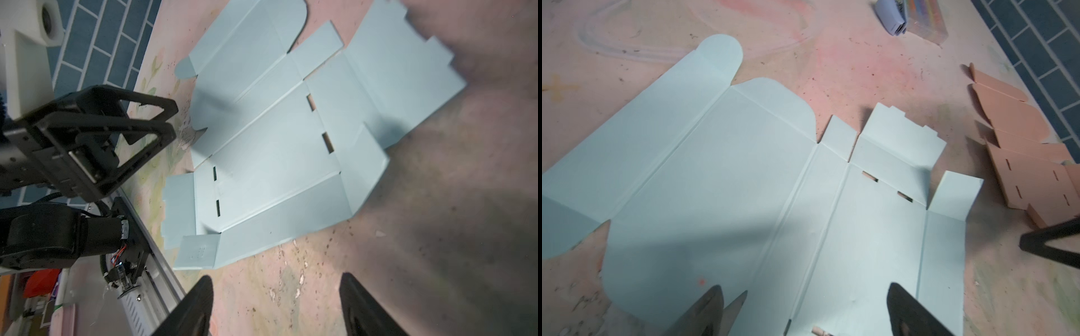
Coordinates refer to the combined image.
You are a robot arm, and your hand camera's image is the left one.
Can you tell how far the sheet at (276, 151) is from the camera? 7.8 inches
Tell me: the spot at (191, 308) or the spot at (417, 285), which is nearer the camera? the spot at (191, 308)
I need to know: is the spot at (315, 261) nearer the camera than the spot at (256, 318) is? yes
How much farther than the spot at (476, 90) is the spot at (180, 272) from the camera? 5.8 inches
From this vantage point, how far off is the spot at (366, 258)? 5.5 inches
